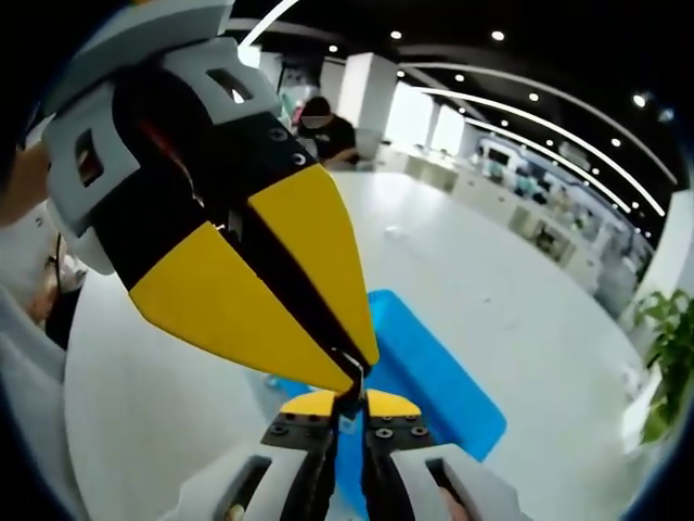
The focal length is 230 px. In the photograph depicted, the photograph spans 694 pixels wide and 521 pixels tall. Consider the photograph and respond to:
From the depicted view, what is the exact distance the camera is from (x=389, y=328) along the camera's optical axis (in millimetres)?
223

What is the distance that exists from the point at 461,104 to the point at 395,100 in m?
1.796

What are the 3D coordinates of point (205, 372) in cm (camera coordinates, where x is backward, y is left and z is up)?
(-16.8, 13.2, -8.7)

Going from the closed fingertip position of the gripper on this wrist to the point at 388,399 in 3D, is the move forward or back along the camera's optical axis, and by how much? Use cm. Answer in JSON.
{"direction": "back", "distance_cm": 3.5}

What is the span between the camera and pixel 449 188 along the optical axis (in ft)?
8.141

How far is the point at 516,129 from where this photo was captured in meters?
3.249

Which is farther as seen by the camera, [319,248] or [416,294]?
[416,294]

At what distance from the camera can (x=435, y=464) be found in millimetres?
47

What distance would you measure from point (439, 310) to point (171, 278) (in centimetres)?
30.4

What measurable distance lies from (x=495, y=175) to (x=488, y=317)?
15.186 feet

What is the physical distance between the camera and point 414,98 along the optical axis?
11.094 feet

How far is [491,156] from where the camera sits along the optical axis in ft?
12.273

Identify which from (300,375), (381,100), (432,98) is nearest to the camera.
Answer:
(300,375)

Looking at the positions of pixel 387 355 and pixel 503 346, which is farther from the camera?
pixel 503 346

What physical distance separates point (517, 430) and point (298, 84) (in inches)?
79.92

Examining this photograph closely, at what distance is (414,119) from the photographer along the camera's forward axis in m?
3.712

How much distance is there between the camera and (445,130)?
13.271 feet

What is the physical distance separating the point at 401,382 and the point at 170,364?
8.88 inches

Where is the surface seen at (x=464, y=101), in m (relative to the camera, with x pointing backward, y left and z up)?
(-3.479, -2.533, 3.888)

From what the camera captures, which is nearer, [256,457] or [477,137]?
[256,457]

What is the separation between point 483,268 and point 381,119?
3851 millimetres

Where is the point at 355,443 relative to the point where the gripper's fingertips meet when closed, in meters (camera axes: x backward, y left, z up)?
(-0.021, 0.000, -0.067)

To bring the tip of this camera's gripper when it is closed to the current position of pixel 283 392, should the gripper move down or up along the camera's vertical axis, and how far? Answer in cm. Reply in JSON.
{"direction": "down", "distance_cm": 3.6}

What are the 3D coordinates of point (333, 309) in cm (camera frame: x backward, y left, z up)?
(-4.8, 0.3, -0.7)

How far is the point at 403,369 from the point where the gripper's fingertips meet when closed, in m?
0.098

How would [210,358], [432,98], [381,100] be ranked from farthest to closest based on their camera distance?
[432,98] → [381,100] → [210,358]

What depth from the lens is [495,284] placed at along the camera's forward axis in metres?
0.375
